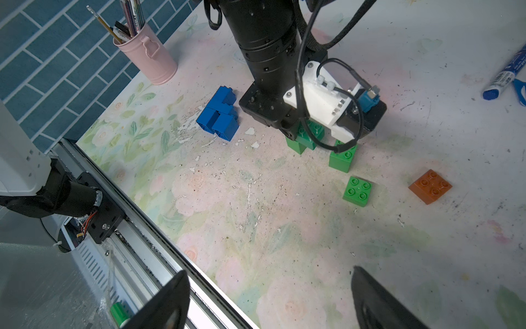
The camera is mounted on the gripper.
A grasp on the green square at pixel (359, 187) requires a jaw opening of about 1.3 inches.
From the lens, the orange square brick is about 9.7 inches away.
